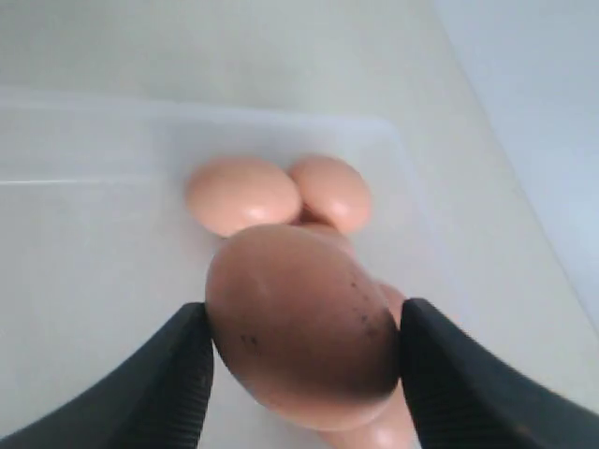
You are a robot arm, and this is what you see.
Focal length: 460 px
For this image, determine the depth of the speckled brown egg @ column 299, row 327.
9.8 centimeters
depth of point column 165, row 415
8.4 centimeters
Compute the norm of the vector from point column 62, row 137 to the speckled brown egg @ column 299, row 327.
18.3 centimeters
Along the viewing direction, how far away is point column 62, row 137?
22.7 centimeters
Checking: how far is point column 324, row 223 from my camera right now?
25.2 centimeters
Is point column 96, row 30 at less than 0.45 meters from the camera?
Yes
